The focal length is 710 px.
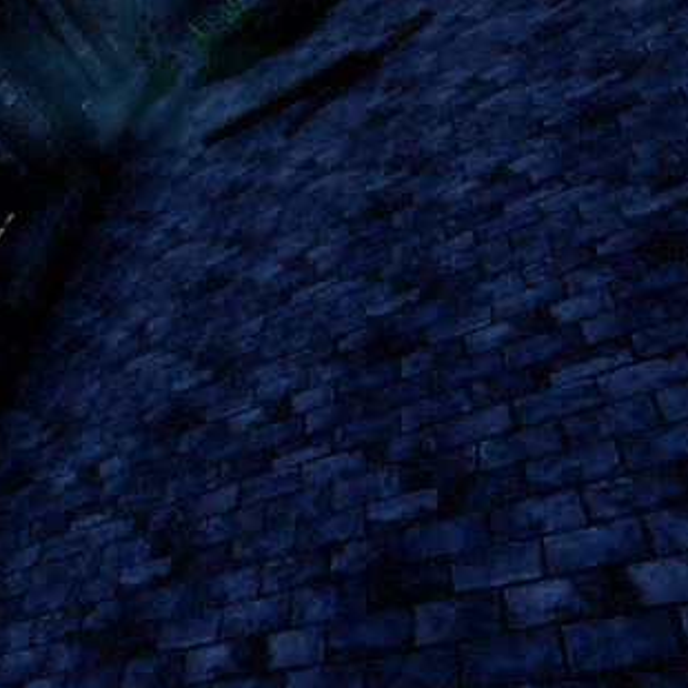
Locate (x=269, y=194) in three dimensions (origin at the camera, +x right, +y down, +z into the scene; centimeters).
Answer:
(-69, -132, 639)

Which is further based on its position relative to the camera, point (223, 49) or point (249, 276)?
point (223, 49)

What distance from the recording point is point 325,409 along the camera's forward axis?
3.98 meters

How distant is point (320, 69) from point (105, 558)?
18.0 feet

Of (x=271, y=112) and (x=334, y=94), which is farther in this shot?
(x=271, y=112)

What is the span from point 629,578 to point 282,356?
2520 mm

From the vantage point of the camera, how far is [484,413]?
343 centimetres

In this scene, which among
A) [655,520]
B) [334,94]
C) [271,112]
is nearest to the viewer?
[655,520]

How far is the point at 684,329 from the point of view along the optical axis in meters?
3.26

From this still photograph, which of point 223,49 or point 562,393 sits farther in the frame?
point 223,49

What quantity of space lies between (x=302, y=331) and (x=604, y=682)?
9.16 feet

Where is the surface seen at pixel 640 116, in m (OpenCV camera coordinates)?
(1.75, -1.35, 4.56)

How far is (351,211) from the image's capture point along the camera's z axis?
5.44 m

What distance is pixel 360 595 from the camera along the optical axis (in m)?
3.01

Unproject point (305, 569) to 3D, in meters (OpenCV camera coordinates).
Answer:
(-0.19, 1.05, 3.24)

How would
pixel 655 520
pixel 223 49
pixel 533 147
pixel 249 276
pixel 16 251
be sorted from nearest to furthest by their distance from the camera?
pixel 655 520, pixel 533 147, pixel 249 276, pixel 16 251, pixel 223 49

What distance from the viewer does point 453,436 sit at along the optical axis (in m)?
3.42

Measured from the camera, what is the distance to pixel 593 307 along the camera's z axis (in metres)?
3.61

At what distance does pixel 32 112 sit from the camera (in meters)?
7.79

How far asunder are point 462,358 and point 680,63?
2.53 m

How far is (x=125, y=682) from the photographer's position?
3.23 metres

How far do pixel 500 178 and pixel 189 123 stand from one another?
18.2 ft

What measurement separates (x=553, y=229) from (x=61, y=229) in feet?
16.3
